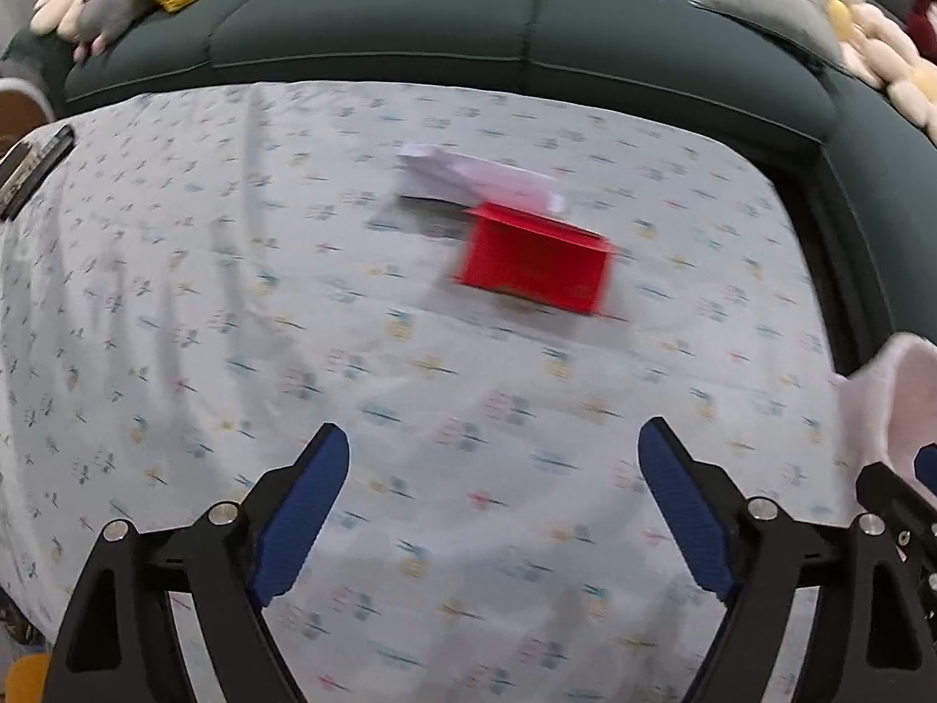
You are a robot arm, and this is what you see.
Roughly how long would you say the red packet is? No need to be exact.
Answer:
4 inches
What width must the gripper clear to close on the red packet? No need to be exact.
Answer:
2 inches
How far apart, point to point, are the red packet at pixel (525,255) and the white cloth at pixel (221,280)? No need to be exact.
Answer:
8 inches
